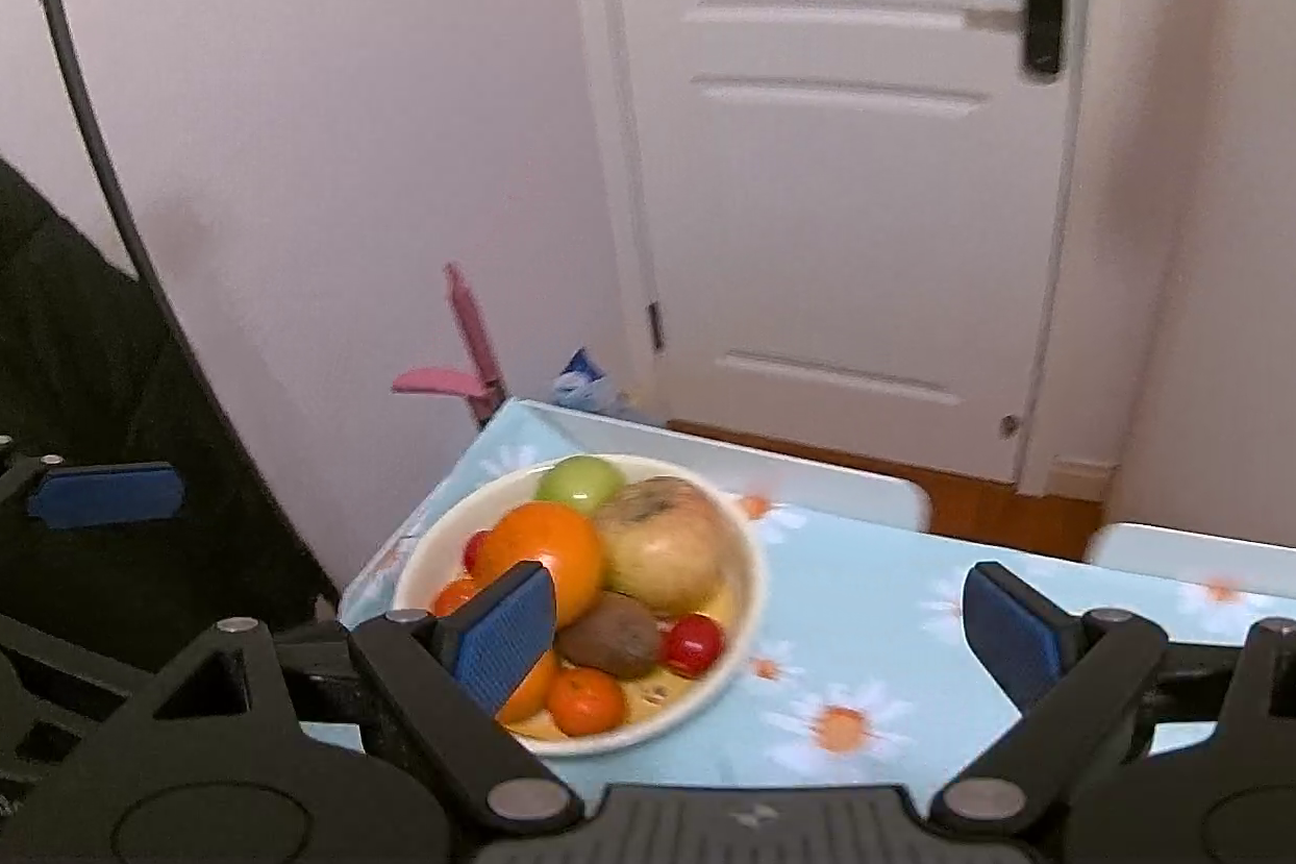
Query: If this photo were rotated 180 degrees, which side would the bowl at pixel (427, 578) be on, left or right?
Result: right
Query: For a loop over y counting up from 0 in top-left-origin pixel coordinates, which is reached first, the green apple at pixel (583, 479) or the kiwi at pixel (618, 635)?
Result: the green apple
